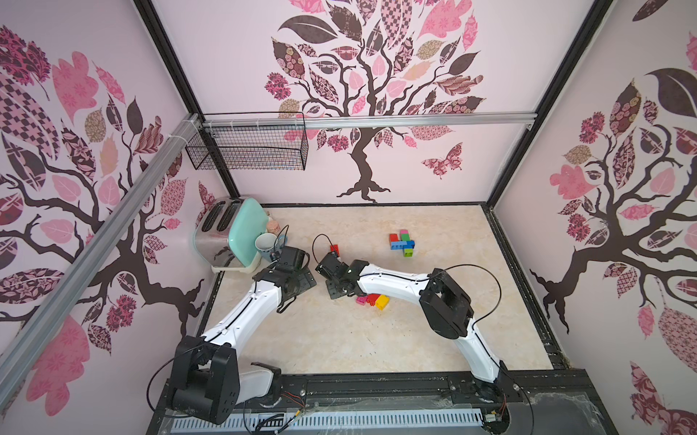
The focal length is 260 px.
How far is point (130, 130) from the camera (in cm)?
66.0
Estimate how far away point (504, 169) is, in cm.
113.6
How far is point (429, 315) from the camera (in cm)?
52.6
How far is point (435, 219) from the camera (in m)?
1.194
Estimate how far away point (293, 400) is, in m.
0.732
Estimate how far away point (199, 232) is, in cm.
92.0
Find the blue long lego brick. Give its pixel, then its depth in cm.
(402, 244), 105.7 cm
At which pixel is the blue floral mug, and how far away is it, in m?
(268, 243), 1.006 m
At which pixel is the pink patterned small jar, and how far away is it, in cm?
(272, 227), 101.0 cm
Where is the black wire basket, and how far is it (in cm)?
(278, 141), 96.0 cm
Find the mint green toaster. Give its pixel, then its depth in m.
(225, 233), 0.894 m
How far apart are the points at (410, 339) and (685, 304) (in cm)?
62.4
